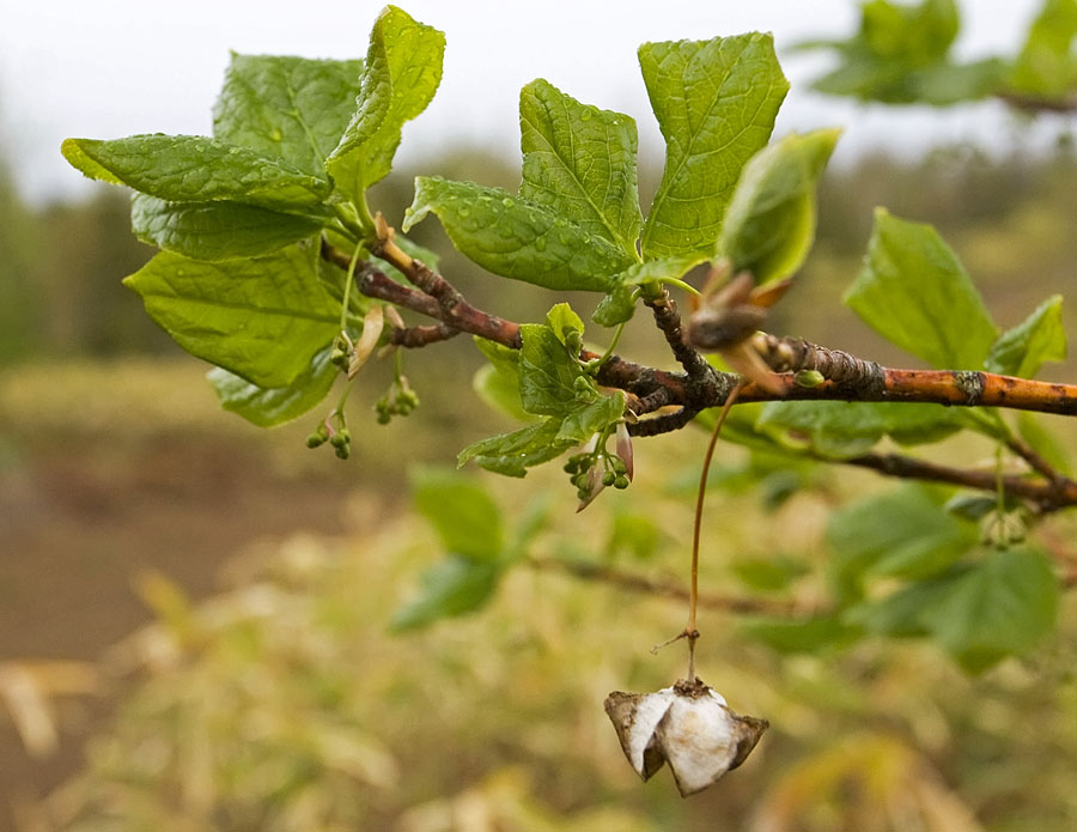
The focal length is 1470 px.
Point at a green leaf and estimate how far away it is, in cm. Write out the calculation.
Location: (198, 171)
Endpoints: (61, 147), (327, 193)
Apparent size = sqrt((327 - 61)^2 + (193 - 147)^2) = 270 px
Physical size ≈ 3.1 cm
Distance from the camera = focal length * physical size / apparent size = 1470 * 3.1 / 270 = 16.9 cm
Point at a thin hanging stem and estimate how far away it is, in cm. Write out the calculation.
Location: (699, 527)
Endpoints: (689, 680), (737, 381)
Apparent size = sqrt((737 - 689)^2 + (680 - 381)^2) = 303 px
Physical size ≈ 3.7 cm
Distance from the camera = focal length * physical size / apparent size = 1470 * 3.7 / 303 = 18.0 cm
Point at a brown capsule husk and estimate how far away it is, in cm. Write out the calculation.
Location: (682, 733)
Endpoints: (609, 717), (754, 747)
Apparent size = sqrt((754 - 609)^2 + (747 - 717)^2) = 148 px
Physical size ≈ 1.6 cm
Distance from the camera = focal length * physical size / apparent size = 1470 * 1.6 / 148 = 15.9 cm
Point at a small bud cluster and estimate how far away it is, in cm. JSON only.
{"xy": [596, 473], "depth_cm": 17.6}
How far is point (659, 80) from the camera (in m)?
0.169
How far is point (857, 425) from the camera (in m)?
0.218
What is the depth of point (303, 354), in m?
0.203
